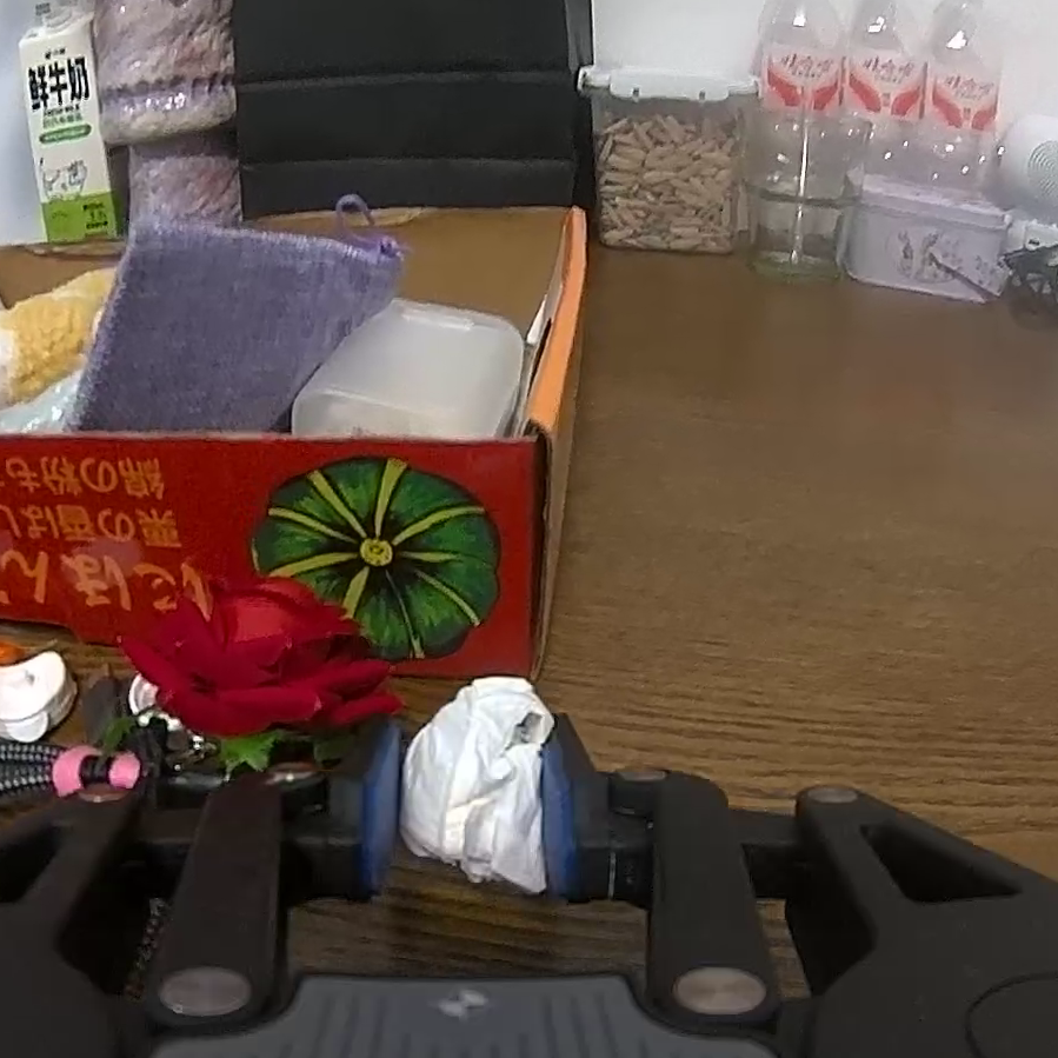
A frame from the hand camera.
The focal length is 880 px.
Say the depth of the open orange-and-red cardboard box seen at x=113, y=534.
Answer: The open orange-and-red cardboard box seen at x=113, y=534 sits about 21.0 centimetres away.
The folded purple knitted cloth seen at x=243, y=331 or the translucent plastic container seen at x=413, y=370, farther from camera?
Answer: The translucent plastic container is the more distant one.
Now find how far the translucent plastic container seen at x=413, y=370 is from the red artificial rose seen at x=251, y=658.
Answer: About 14.5 centimetres apart.
